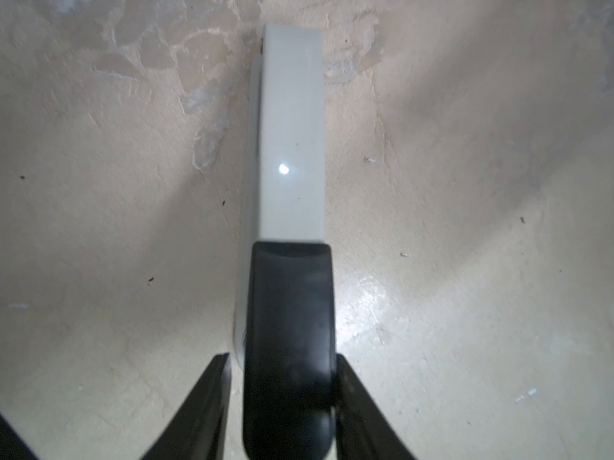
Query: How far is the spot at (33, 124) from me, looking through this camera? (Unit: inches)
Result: ~4.2 inches.
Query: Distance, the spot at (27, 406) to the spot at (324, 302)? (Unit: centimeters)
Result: ~16.0 centimeters.
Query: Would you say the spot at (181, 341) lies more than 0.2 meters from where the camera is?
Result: No.
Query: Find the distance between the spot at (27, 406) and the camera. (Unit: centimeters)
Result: ~11.4 centimeters.
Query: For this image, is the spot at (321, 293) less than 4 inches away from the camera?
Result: Yes.
